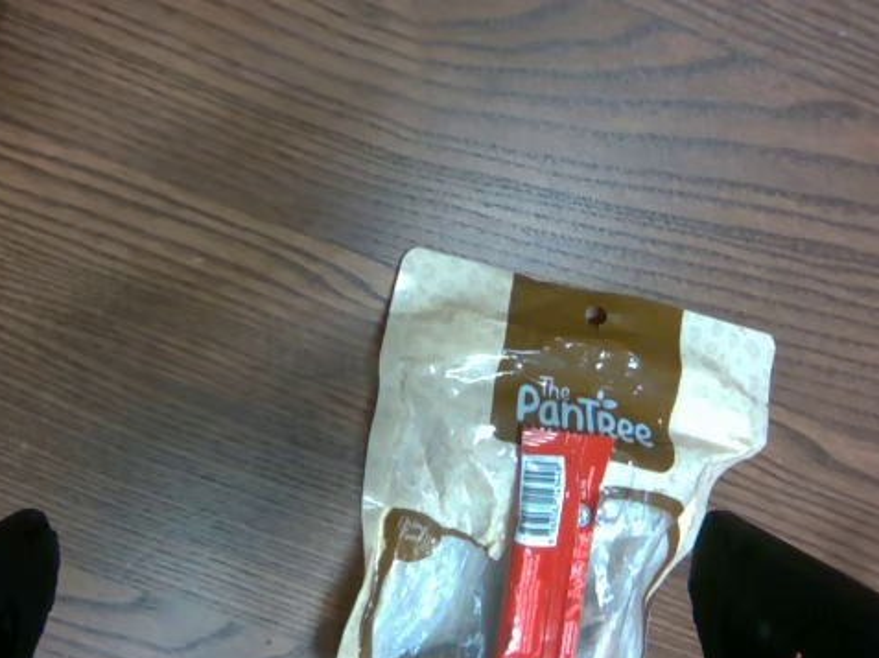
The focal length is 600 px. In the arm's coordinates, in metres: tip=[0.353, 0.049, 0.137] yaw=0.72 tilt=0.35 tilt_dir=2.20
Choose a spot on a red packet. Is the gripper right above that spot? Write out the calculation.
Red packet: pixel (561, 458)
Spot straight below the gripper: (349, 378)
Gap right in the picture ≈ 0.074 m
Gap up in the picture ≈ -0.023 m
Picture right, in the arm's axes = (cos(yaw), sin(yaw)) = (cos(0.72), sin(0.72)) = (0.752, 0.659)
Picture up, in the arm's axes = (-sin(yaw), cos(yaw)) = (-0.659, 0.752)
Move = gap right × picture right + gap up × picture up = 0.074 × (0.752, 0.659) + (-0.023) × (-0.659, 0.752) = (0.071, 0.031) m
New position = tip + move = (0.353, 0.049) + (0.071, 0.031) = (0.424, 0.080) m
Distance to move = √(0.071² + 0.031²) = 0.077 m
Lined up (within 0.02 m)? 0.077 ≥ 0.02, so no
